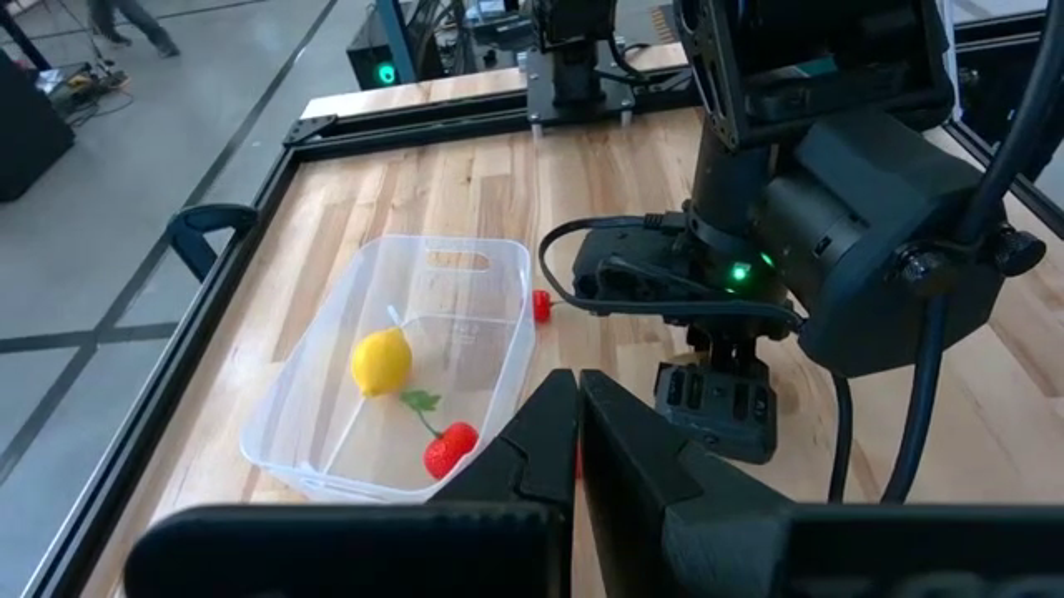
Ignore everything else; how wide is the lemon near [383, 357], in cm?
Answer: 4.7
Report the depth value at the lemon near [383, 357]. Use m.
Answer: 0.418
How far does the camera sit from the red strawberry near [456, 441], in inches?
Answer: 14.9
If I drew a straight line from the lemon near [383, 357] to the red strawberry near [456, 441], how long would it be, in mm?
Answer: 92
